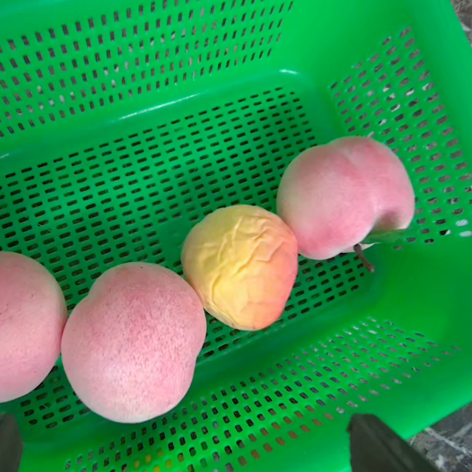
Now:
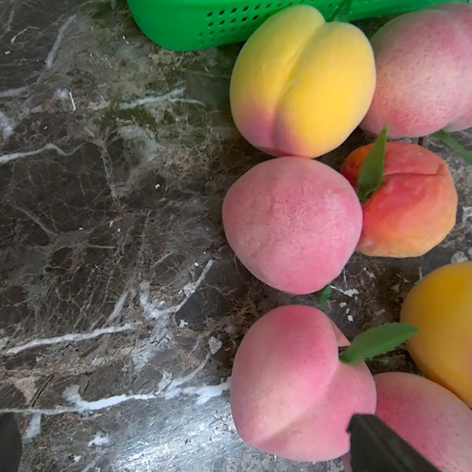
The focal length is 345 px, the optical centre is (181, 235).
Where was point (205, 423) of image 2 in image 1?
out of view
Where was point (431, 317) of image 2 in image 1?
out of view
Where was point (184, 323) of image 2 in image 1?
out of view
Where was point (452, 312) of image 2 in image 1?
out of view
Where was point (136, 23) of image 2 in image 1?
out of view
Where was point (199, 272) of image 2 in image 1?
out of view
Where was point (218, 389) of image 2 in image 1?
out of view
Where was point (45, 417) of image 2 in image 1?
out of view
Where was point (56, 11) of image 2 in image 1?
out of view
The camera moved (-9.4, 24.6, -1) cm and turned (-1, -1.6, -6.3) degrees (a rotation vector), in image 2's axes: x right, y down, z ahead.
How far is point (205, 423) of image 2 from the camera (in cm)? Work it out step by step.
Same point in image 1: out of view, so can't triangulate
Estimated depth ≈ 23.0 cm
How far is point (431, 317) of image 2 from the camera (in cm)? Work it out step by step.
Same point in image 1: out of view, so can't triangulate
Estimated depth ≈ 20.8 cm
